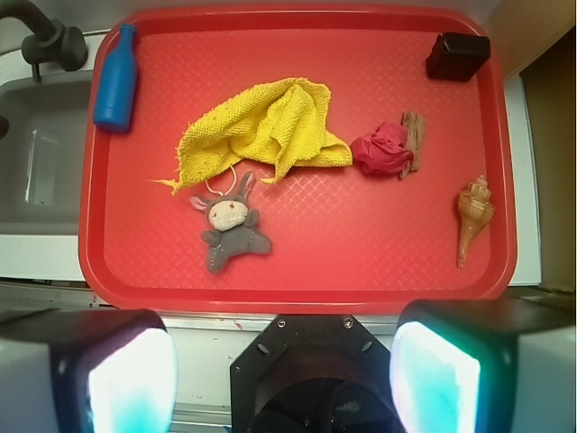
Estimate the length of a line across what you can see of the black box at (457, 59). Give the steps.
Physical span ≈ 4.4 cm
Endpoints: (455, 81), (460, 34)
Span in the image = √((460 − 455)² + (81 − 34)²) = 47 px
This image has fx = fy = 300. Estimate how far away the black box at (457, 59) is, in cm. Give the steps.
Distance from the camera = focal length × physical span / span in the image = 300 × 4.4 / 47 = 28.1 cm
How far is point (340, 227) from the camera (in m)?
0.284
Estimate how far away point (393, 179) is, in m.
0.285
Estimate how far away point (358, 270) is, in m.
0.280
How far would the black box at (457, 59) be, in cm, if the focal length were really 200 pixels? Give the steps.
Distance from the camera = focal length × physical span / span in the image = 200 × 4.4 / 47 = 18.7 cm
